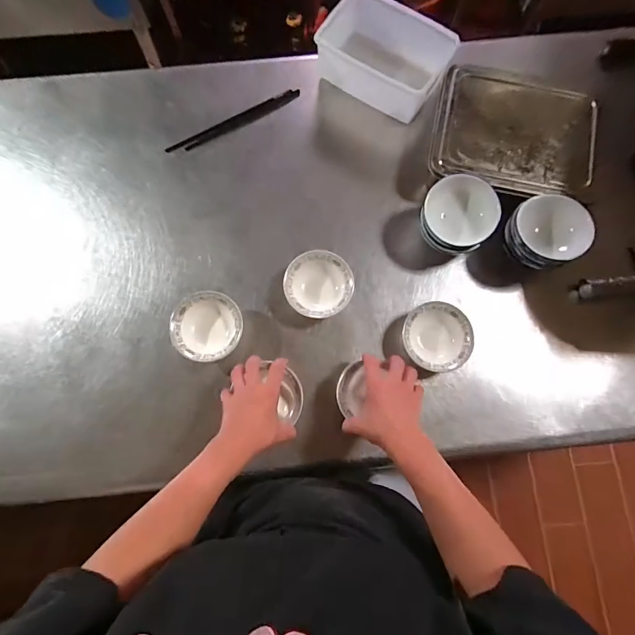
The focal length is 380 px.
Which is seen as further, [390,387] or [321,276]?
[321,276]

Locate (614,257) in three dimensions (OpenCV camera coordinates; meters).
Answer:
(0.530, -0.107, 0.672)

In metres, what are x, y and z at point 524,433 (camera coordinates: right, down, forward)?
(0.324, 0.182, 0.590)

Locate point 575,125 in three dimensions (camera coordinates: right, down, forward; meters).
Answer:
(0.444, -0.330, 0.648)

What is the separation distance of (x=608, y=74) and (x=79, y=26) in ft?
5.077

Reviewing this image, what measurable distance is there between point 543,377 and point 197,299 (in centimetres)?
56.7

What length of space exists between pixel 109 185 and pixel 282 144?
0.328 m

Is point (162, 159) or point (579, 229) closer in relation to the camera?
point (579, 229)

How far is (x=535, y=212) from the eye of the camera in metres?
0.590

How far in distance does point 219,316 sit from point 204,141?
0.337 metres

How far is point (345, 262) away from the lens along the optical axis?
61.9 cm

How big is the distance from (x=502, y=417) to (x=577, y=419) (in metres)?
0.119

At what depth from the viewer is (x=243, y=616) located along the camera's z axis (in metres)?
0.272

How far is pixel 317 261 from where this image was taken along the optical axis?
2.090 ft

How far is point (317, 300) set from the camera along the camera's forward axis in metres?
0.629

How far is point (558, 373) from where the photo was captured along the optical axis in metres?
0.611

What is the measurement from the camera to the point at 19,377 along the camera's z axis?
1.982 feet

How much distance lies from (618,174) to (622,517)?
1.200 meters

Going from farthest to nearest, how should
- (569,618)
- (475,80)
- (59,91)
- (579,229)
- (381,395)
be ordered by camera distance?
(59,91), (475,80), (579,229), (381,395), (569,618)

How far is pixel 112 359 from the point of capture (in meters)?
0.620

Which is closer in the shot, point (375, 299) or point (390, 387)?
point (390, 387)

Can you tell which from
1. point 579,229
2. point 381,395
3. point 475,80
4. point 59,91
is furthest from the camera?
point 59,91

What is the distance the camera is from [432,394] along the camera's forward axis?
609 millimetres
